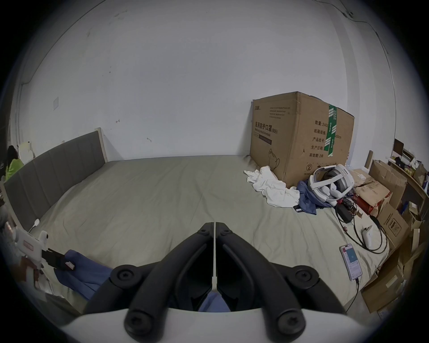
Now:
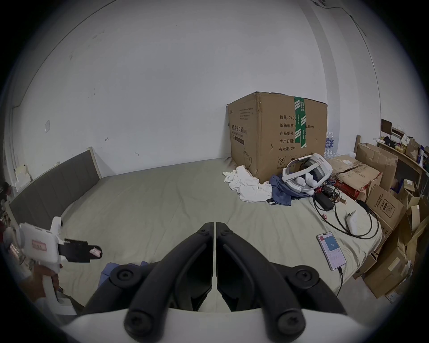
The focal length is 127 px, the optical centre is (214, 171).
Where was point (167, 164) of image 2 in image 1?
[181, 154]
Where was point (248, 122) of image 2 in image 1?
[281, 122]
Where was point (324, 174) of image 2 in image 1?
[347, 186]
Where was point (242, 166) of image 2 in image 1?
[267, 167]
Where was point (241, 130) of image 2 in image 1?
[270, 129]
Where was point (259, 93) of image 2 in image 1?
[300, 94]
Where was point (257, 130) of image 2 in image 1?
[292, 132]
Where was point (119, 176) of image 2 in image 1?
[127, 162]
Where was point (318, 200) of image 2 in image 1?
[340, 211]
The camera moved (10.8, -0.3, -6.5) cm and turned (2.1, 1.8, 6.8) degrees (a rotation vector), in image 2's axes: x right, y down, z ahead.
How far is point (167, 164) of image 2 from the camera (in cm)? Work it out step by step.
Same point in image 1: (181, 154)
Lens distortion: small
With the camera's turn undone = (181, 154) rotated by (-2.1, -1.8, -6.8) degrees = (175, 163)
Parallax in x = 175 − 167 = 8 px, too small to triangulate
Depth ≈ 119.0 cm
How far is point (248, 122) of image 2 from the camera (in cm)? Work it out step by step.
Same point in image 1: (281, 122)
Lens distortion: too large to triangulate
Depth ≈ 64.8 cm
